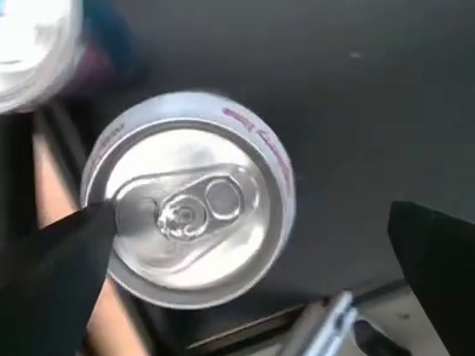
Prompt: What is the Euclidean distance from the gripper fingertips to the pink can at pixel column 184, row 217?
Response: 2 cm

